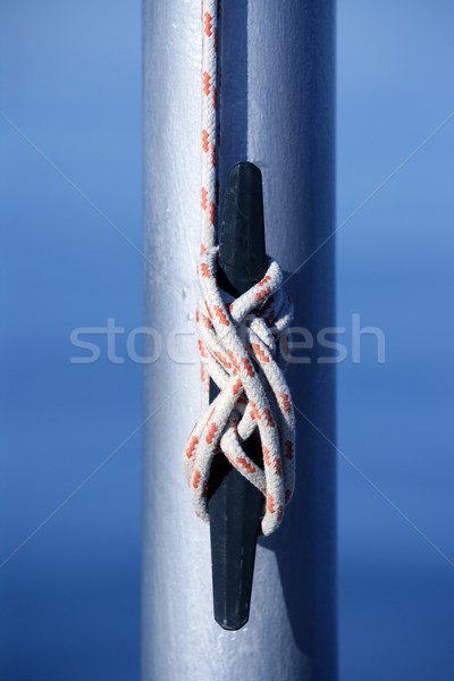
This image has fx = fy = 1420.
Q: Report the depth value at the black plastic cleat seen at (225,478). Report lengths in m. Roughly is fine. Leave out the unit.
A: 0.63
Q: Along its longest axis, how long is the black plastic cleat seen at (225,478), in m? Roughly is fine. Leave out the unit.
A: 0.21
